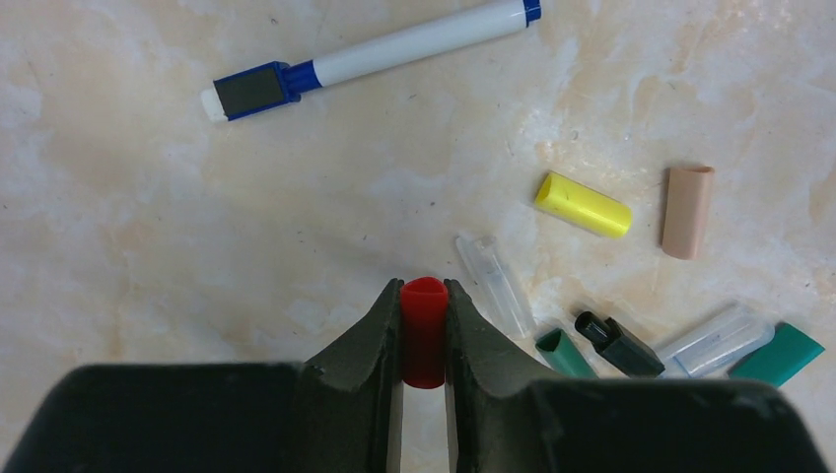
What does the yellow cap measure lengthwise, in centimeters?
Roughly 3.1 centimeters.
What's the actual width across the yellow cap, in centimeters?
Roughly 1.2 centimeters.
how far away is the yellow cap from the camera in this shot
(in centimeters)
Roughly 14.0 centimeters.
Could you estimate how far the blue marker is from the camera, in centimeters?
Roughly 13.3 centimeters.
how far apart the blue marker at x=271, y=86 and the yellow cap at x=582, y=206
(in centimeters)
Roughly 10.7 centimeters.
